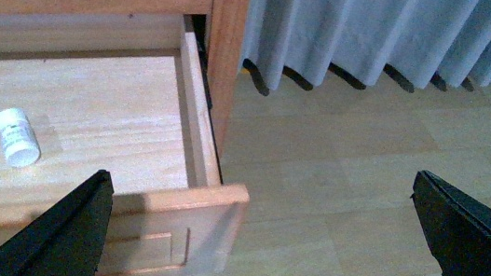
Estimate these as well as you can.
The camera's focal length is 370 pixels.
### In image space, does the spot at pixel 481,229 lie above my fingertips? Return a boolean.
False.

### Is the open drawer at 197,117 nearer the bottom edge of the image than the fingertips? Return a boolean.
False.

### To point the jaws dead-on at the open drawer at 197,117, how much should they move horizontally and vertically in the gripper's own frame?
It's 3.9 cm to the left and 11.1 cm down in the gripper's frame.

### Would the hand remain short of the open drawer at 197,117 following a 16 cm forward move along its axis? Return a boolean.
true

